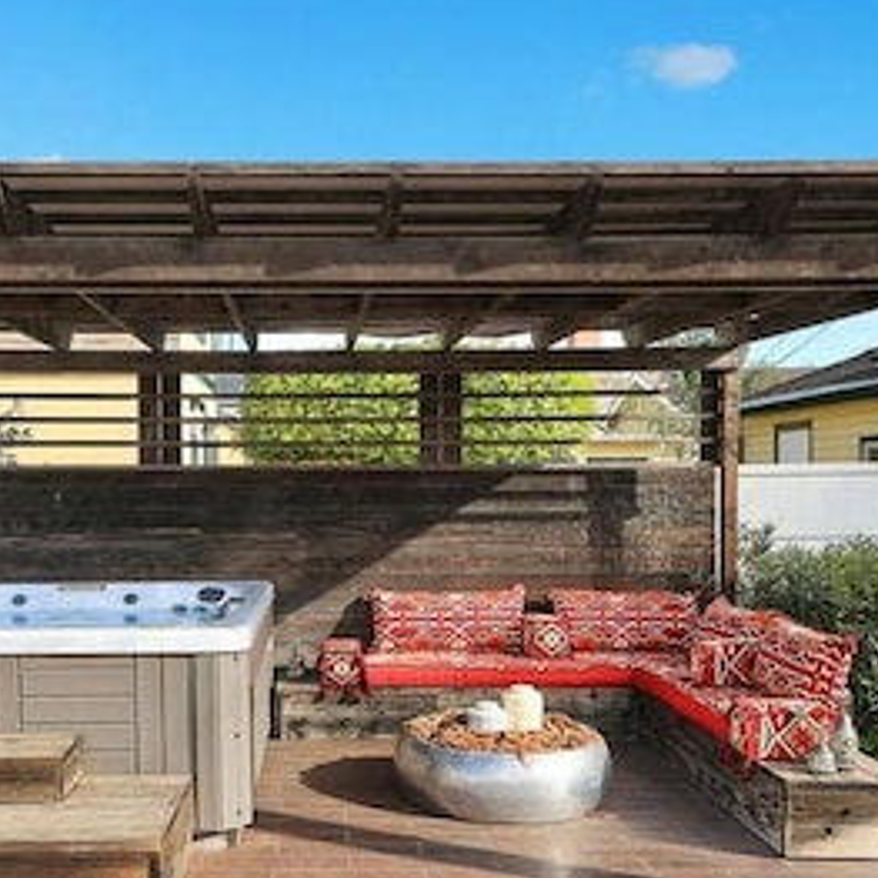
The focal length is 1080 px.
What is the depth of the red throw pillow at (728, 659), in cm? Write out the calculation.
Endpoints: (688, 647), (757, 647)
True size ≈ 37.1 cm
Size in pixels = 757 - 688 = 69 px
Distance = focal length * true size / size in pixels = 1080 * 37.1 / 69 = 580.7 cm
